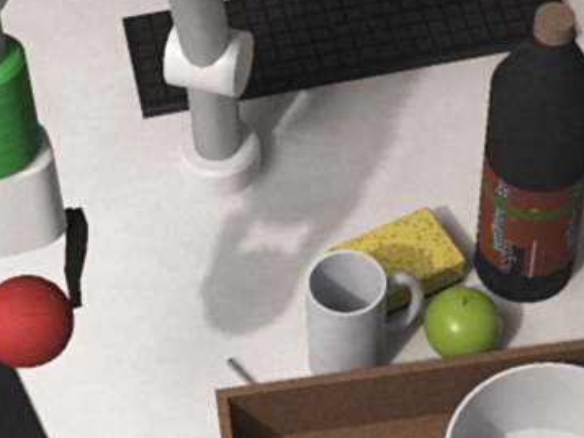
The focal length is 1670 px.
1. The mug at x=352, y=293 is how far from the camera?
The mug at x=352, y=293 sits about 4.6 feet away.
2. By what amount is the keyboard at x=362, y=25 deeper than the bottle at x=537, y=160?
Estimated 1.1 feet.
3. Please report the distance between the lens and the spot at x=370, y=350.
The depth is 4.5 feet.
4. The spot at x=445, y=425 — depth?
The depth is 4.5 feet.
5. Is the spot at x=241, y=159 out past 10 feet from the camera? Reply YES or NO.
NO
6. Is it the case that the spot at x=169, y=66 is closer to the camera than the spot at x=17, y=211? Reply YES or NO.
NO
